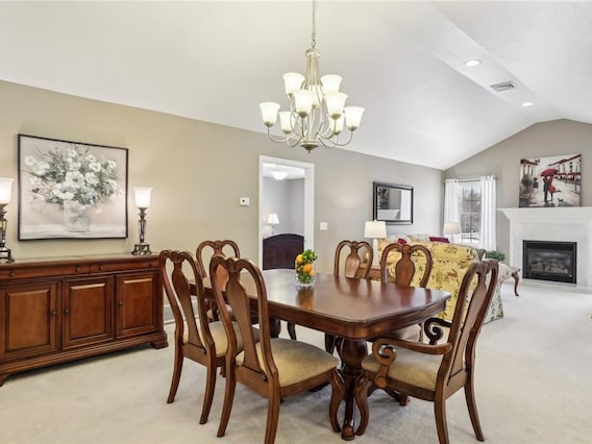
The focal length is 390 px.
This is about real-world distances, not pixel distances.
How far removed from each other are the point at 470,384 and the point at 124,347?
9.23 feet

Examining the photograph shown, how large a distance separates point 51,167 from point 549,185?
25.9 feet

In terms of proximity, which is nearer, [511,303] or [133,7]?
[133,7]

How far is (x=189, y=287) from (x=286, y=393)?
904mm

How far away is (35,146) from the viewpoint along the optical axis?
3.45 m

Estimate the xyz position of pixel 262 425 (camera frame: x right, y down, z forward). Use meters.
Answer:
(-0.20, 1.18, 2.27)

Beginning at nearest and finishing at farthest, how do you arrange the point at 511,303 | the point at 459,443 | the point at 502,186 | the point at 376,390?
1. the point at 459,443
2. the point at 376,390
3. the point at 511,303
4. the point at 502,186

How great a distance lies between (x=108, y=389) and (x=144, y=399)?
14.4 inches

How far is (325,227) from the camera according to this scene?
6189mm

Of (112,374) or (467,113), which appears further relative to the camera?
(467,113)

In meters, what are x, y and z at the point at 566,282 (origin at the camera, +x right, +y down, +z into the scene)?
(4.88, 1.10, 6.89)

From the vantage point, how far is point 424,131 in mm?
6540

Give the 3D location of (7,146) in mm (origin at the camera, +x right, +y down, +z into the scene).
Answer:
(-2417, -635, 3339)

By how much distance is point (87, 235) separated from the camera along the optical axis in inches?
148

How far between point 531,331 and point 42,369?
4.66 meters

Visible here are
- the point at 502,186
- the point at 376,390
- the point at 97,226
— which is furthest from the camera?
the point at 502,186

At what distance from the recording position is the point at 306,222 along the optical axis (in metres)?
6.02

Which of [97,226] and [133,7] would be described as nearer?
[133,7]

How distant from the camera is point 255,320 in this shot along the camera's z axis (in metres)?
3.13

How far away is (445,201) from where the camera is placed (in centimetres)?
865

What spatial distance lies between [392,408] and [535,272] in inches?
245

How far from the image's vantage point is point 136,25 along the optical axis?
3.17m

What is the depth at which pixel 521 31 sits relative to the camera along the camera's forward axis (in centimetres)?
312
